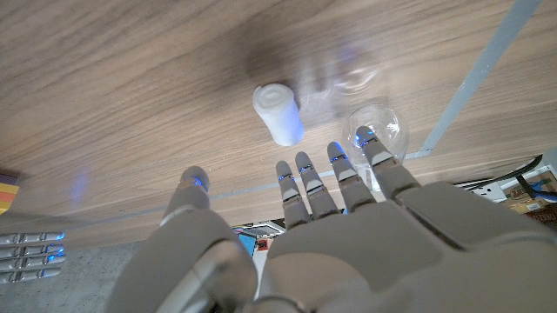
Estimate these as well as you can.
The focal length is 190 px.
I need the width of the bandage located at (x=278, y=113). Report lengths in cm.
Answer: ~3.3 cm
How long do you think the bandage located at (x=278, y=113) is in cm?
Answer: ~5.7 cm
